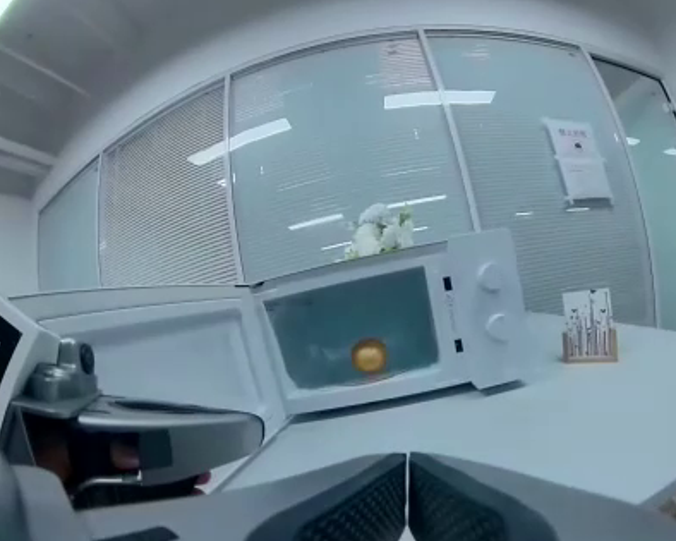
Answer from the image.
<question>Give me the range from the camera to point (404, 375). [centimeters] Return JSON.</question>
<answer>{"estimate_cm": 40.6}</answer>
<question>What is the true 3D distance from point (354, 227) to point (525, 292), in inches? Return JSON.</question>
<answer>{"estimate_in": 35.9}</answer>
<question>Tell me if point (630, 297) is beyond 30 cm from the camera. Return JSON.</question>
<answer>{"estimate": true}</answer>
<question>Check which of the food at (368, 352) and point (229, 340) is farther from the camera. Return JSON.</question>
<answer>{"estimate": "food at (368, 352)"}</answer>
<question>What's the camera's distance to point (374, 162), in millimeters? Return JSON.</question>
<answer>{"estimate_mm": 1164}</answer>
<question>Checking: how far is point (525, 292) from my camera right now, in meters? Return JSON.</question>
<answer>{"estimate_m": 0.959}</answer>
